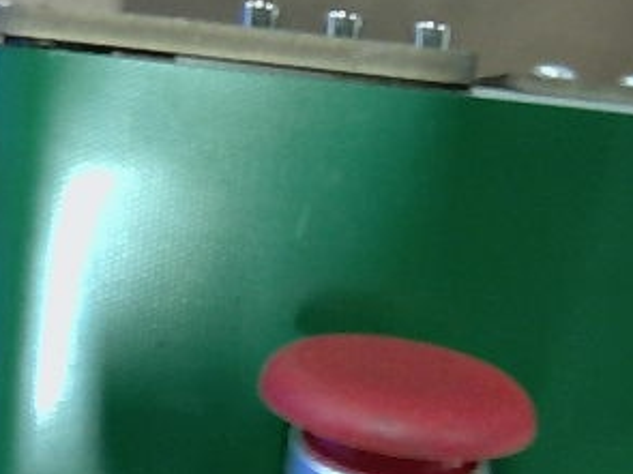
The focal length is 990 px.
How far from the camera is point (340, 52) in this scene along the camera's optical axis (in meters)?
0.159

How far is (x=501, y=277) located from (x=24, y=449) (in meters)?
0.085

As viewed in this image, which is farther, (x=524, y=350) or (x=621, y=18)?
(x=621, y=18)

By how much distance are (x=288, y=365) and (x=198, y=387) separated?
0.097ft

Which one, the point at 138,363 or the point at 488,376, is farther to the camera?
the point at 138,363

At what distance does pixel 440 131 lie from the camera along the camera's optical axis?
0.161 meters

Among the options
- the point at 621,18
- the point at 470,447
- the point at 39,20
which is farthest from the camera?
the point at 621,18

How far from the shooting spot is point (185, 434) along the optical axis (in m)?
0.168

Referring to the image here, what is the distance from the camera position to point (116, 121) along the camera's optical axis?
15.9 cm

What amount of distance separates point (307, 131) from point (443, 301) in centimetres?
3.6

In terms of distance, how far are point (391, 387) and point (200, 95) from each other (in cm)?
5.6

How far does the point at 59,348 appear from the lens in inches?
6.50

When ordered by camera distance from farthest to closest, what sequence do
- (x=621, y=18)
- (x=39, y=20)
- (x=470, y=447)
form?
(x=621, y=18), (x=39, y=20), (x=470, y=447)

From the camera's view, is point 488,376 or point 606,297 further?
point 606,297

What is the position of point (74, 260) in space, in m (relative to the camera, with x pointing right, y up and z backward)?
(-0.040, -0.004, -0.163)

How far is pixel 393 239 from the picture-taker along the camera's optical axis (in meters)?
0.164

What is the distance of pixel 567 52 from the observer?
22.9 cm

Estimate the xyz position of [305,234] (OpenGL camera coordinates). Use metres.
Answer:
(-0.002, 0.000, -0.164)

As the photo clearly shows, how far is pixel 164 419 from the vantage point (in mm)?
168

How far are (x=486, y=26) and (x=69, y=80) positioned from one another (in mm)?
107

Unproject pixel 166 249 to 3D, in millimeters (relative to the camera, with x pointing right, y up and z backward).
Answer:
(-25, -2, -163)

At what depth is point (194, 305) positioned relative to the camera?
165 mm
